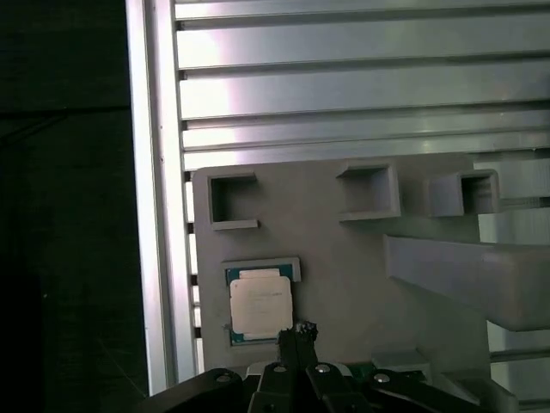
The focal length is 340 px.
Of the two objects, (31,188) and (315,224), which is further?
(31,188)

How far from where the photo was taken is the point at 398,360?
0.242m

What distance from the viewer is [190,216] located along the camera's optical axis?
264 millimetres

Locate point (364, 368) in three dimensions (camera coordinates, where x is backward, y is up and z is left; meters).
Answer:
(-0.248, -0.116, -0.067)

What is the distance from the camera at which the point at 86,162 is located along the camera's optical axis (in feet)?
3.583

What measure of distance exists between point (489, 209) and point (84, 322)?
1178mm

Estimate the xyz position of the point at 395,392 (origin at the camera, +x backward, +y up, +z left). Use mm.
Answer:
(-103, -55, -37)

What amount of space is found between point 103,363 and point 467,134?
1.185 metres

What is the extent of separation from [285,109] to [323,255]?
0.383ft

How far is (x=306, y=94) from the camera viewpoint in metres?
0.268

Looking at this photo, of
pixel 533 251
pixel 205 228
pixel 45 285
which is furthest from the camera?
pixel 45 285

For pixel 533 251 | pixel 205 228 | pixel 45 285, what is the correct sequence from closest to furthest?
pixel 533 251 → pixel 205 228 → pixel 45 285

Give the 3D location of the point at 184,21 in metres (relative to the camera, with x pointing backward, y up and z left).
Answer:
(-0.269, 0.151, 0.071)

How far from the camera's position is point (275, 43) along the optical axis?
269 millimetres

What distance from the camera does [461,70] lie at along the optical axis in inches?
10.74

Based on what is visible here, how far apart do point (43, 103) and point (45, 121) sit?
0.153 meters

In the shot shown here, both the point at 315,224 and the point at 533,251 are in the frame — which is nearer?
the point at 533,251

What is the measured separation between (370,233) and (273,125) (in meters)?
0.113

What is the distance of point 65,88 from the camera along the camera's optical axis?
110.3cm

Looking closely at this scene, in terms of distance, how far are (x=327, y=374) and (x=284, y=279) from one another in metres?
0.131

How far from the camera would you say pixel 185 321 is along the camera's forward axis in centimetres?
26.0

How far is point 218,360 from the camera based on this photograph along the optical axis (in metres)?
0.253
